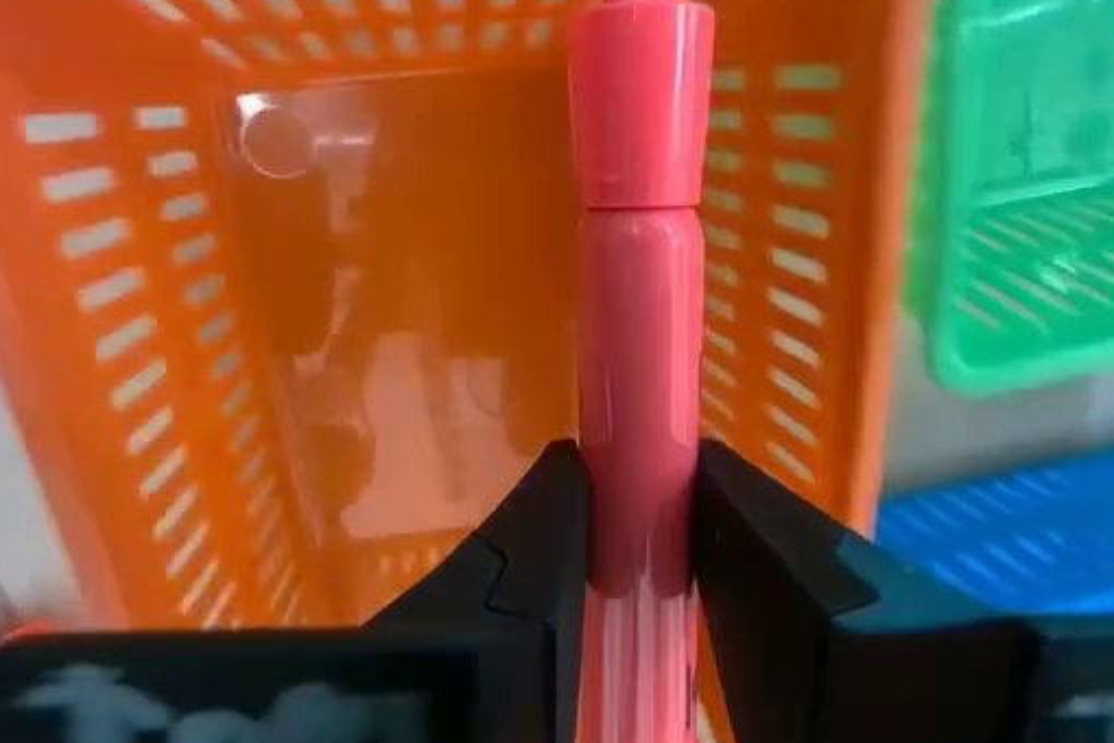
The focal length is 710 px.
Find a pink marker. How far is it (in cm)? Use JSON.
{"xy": [641, 38], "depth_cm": 7.8}
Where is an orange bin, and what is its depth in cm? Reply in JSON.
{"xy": [282, 352], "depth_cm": 14.0}
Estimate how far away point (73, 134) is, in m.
0.095
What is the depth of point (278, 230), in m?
0.129
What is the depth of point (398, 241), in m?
0.137
